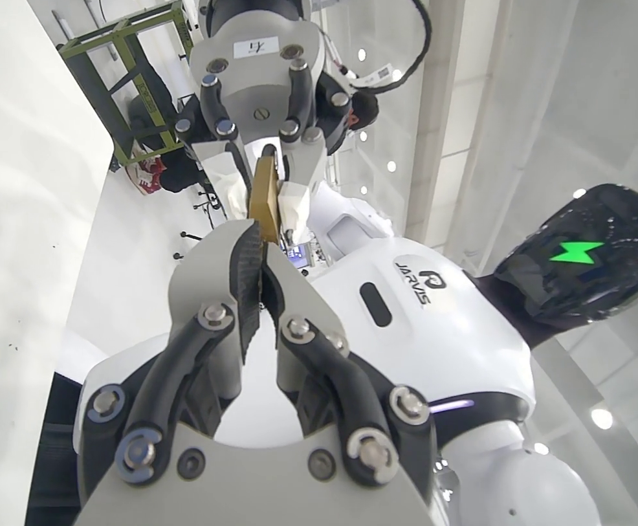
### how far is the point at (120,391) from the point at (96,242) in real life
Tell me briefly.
Estimated: 176.0 cm.

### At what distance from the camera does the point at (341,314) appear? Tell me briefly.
43.4 cm from the camera.

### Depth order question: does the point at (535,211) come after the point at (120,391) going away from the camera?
yes

